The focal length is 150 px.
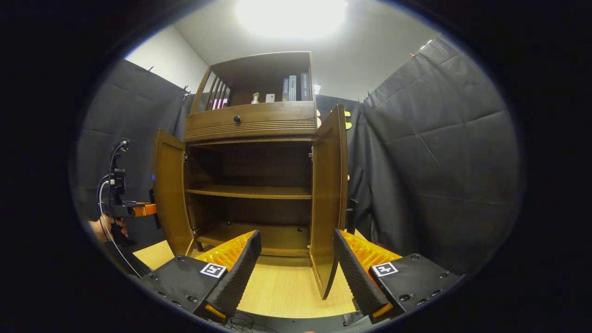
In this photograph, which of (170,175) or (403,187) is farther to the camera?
(403,187)

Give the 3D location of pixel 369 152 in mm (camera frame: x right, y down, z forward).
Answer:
(590, -163, 1097)

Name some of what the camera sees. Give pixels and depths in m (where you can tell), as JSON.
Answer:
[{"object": "small pale bottle", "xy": [255, 98], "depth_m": 0.682}, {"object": "bright ceiling light", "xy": [291, 14]}]

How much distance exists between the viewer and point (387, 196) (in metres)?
0.84

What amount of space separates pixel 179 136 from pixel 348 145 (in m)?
1.41

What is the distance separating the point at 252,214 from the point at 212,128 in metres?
0.56

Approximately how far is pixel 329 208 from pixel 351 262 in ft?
0.60

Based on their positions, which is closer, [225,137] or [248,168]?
[225,137]

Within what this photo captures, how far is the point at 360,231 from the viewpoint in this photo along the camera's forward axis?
0.99m

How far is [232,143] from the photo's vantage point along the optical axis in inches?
17.67

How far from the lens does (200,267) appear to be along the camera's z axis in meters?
0.06

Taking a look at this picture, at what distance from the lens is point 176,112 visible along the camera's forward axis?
835mm

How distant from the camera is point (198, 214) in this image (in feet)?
1.64

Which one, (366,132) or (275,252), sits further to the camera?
(366,132)

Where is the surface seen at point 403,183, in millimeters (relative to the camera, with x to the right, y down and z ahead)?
(654, 96, 736)

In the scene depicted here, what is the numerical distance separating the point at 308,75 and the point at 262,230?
89.6 cm

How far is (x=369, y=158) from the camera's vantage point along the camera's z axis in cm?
109.3

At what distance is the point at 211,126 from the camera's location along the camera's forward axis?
1.402 feet
